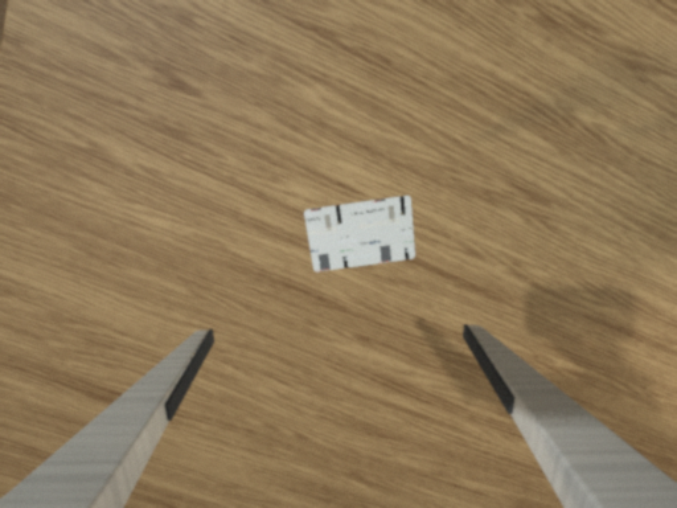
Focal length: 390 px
depth of the card at (360,233): 31.8 centimeters
the spot at pixel (491,28) vs the spot at pixel (232,332) closest: The spot at pixel (491,28)
viewer distance to the spot at pixel (99,24): 26.6 centimeters
shallower of the spot at pixel (188,218) and the spot at pixel (599,351): The spot at pixel (188,218)
viewer distance to the spot at pixel (261,279): 33.1 centimeters
